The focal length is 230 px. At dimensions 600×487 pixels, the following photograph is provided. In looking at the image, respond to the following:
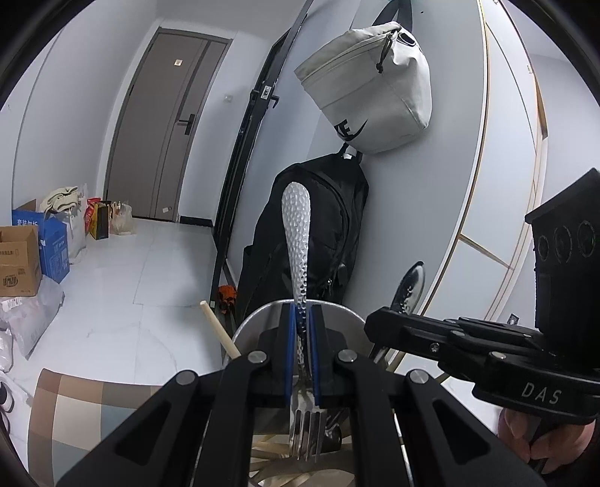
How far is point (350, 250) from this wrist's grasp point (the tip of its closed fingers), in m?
0.294

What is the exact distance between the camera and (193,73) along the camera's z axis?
1538 millimetres

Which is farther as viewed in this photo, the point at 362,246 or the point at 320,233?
the point at 362,246

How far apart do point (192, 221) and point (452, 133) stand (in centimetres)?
233.4

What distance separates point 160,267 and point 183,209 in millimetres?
1067

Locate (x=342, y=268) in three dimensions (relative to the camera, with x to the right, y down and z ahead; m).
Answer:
(0.076, 0.024, 0.406)

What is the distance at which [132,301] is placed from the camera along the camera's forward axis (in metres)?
0.862

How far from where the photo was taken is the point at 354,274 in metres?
0.467

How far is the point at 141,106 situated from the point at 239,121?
1.035m

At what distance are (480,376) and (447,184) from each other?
1.085 feet

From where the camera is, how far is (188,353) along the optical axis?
73.8 centimetres

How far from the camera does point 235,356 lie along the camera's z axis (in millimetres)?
114

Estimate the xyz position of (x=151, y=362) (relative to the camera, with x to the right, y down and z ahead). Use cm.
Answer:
(-52.1, 37.7, 62.1)

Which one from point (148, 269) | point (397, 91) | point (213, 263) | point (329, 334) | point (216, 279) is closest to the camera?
point (329, 334)

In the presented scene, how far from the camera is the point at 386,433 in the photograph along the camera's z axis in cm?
4.3

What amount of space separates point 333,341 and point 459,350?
0.188 ft

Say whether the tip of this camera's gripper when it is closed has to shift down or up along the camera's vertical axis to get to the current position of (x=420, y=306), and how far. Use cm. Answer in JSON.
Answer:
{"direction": "down", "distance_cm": 4.6}

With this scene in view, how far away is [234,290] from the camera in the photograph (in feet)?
3.687

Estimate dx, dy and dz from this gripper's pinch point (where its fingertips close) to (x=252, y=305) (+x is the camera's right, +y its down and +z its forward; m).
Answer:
(-0.100, 0.071, 0.348)

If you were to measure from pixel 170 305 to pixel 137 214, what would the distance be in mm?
1538

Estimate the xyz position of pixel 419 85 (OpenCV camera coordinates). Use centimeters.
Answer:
(19.3, -27.4, 26.0)

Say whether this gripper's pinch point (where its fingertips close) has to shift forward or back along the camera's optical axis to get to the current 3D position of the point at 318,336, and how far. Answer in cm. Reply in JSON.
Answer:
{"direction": "back", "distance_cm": 4.0}

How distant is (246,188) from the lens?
124.3 cm

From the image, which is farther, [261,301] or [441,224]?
[261,301]

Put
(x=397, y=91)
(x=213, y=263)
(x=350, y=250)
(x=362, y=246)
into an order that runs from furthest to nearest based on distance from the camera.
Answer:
(x=213, y=263)
(x=362, y=246)
(x=350, y=250)
(x=397, y=91)

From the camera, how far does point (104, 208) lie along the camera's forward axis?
118.3cm
